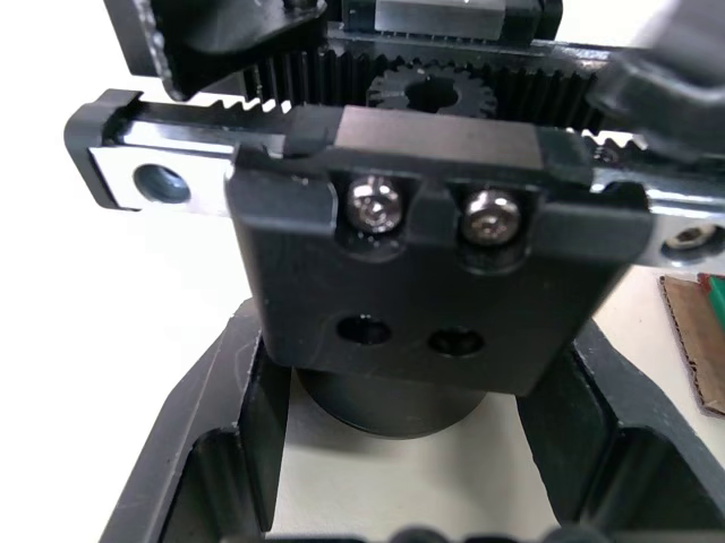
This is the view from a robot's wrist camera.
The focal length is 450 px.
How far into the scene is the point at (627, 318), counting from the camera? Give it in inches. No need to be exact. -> The point at (627, 318) sits about 4 in away.
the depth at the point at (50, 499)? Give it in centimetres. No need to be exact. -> 8 cm.
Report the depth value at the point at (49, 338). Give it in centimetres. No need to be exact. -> About 10 cm.
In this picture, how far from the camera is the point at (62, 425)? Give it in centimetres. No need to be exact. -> Depth: 9 cm.
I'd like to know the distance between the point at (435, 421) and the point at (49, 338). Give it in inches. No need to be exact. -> Close to 3 in.
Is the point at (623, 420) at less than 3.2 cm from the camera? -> nope
